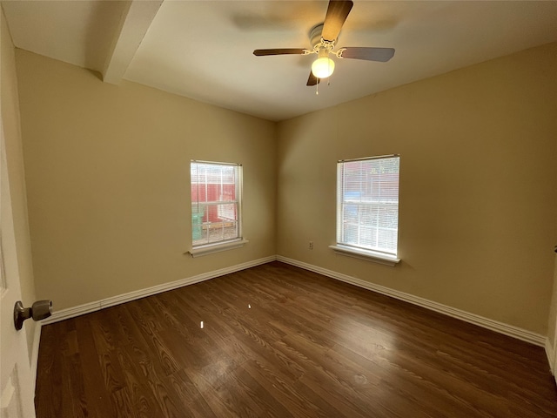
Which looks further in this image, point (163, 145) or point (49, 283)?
point (163, 145)

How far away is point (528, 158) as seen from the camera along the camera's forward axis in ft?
6.86

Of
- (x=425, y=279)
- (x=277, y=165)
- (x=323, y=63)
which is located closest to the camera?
(x=323, y=63)

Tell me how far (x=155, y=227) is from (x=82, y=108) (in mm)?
1471

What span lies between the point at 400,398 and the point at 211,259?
277 centimetres

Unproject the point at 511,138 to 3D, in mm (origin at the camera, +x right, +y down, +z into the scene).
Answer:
(2118, -637, 2160)

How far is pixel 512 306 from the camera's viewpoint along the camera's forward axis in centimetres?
221

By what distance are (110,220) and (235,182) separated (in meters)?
1.81

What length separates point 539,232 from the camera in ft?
6.79

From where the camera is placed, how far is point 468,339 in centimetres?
216

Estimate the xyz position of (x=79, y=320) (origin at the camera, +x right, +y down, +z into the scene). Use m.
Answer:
(-2.03, 1.13, 2.42)

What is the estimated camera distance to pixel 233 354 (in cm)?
194

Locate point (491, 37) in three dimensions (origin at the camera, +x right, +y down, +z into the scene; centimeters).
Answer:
(171, -138, 191)

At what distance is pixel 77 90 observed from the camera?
2.41 meters

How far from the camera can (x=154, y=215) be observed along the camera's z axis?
3.01 meters

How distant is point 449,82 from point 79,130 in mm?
3856

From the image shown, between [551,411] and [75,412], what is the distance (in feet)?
9.63

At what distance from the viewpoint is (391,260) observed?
2910 millimetres

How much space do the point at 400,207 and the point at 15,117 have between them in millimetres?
3795

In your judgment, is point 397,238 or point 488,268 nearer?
point 488,268

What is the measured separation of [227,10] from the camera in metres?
1.67

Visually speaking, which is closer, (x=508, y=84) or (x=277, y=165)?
(x=508, y=84)

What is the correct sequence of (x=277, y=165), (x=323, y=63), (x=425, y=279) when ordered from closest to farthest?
1. (x=323, y=63)
2. (x=425, y=279)
3. (x=277, y=165)
